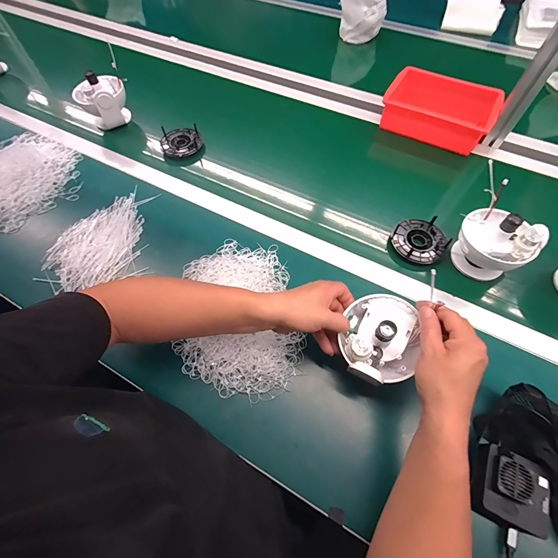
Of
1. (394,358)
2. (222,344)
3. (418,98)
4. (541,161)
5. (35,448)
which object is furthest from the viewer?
(418,98)

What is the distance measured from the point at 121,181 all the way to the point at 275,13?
49.50 inches

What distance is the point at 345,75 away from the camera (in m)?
1.052

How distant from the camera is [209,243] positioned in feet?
1.905

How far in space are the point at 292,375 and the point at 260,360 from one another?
0.055m

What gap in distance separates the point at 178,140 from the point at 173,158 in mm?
50

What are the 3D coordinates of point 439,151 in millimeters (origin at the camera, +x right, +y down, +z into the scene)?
(403, -321, 752)

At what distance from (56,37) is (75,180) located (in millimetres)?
864

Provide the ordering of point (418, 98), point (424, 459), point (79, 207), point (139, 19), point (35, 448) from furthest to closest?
point (139, 19) → point (418, 98) → point (79, 207) → point (424, 459) → point (35, 448)

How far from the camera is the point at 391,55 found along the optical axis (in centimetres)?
101.7

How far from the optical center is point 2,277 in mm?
566

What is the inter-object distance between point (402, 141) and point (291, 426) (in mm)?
720

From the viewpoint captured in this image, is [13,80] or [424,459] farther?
[13,80]

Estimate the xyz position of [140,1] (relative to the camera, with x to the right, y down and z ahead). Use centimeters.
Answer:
(-58.9, -118.2, 127.5)

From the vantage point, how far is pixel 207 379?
462 mm

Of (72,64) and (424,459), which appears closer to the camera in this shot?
(424,459)

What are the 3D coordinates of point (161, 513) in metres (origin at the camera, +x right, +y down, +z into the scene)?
(-0.092, 0.183, 0.233)

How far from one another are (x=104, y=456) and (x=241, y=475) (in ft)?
0.536

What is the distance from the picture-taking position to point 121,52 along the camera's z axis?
3.114 feet

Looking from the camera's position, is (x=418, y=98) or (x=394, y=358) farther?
(x=418, y=98)

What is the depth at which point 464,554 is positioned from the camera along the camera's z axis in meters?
0.273

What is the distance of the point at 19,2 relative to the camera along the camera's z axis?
3.753ft

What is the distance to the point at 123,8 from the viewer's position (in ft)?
4.201
